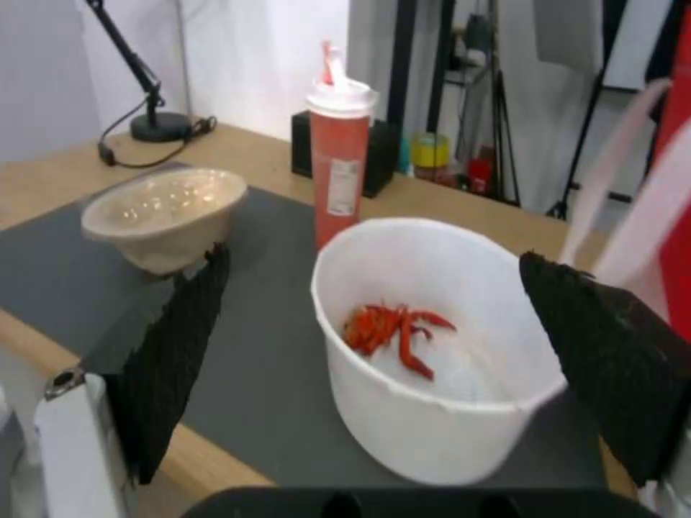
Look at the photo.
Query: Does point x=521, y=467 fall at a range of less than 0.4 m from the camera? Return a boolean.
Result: true
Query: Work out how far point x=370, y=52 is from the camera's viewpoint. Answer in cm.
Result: Depth: 90.0 cm.
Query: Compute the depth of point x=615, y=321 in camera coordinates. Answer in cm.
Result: The depth is 8.3 cm.
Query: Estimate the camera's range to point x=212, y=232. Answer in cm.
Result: 47.1 cm or so.
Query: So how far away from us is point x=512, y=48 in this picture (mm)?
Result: 2575 mm.
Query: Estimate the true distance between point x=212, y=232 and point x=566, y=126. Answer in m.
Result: My estimate is 2.860 m.
